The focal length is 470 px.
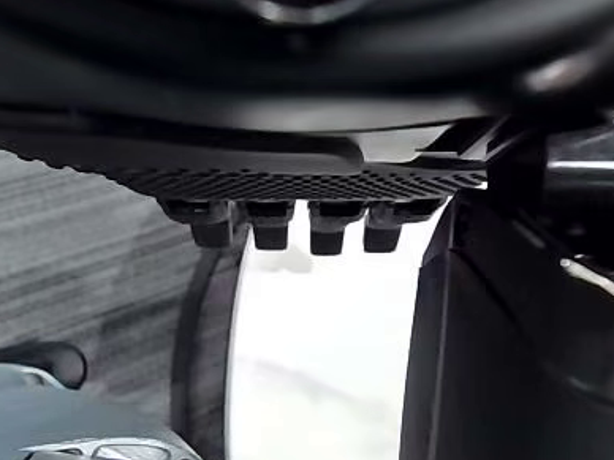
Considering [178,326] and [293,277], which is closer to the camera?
[293,277]

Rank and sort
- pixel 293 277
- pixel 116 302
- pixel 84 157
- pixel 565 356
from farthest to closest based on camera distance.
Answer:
1. pixel 116 302
2. pixel 293 277
3. pixel 84 157
4. pixel 565 356

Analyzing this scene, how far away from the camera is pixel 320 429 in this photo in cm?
24.8

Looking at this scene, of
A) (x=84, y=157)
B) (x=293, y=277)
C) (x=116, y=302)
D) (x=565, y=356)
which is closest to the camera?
(x=565, y=356)

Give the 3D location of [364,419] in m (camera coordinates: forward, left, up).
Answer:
(0.257, -0.032, -0.107)

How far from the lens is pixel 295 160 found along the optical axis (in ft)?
0.220

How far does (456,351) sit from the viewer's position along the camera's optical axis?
6.5cm

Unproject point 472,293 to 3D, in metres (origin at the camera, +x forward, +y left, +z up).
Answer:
(0.062, -0.022, -0.008)

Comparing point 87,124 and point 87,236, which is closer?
point 87,124

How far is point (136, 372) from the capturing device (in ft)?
1.950

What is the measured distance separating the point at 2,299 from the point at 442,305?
626 millimetres

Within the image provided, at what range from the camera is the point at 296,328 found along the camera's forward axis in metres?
0.254

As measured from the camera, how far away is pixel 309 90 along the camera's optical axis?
51 millimetres

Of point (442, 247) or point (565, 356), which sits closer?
point (565, 356)

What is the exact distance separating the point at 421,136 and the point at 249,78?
0.88 inches

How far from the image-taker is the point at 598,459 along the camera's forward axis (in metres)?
0.043

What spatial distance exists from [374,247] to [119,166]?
0.085m

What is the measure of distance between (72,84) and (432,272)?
0.056 meters

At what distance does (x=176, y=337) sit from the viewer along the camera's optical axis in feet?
2.027

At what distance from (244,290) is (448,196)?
0.174 m

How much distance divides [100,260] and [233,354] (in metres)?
0.428

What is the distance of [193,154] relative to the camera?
6.6 cm

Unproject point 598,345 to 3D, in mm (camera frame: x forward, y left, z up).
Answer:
(43, -27, -11)
